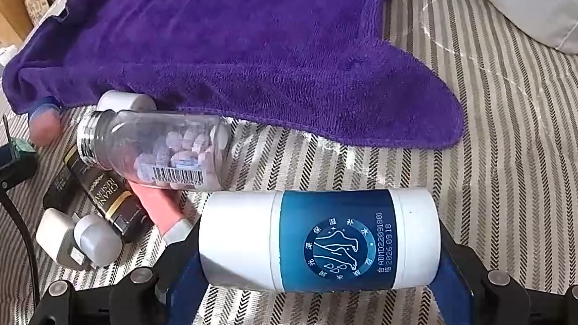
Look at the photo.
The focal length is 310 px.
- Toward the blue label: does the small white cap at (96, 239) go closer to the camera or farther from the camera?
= closer
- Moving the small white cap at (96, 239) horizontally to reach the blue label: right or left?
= right
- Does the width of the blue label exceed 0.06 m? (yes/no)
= No
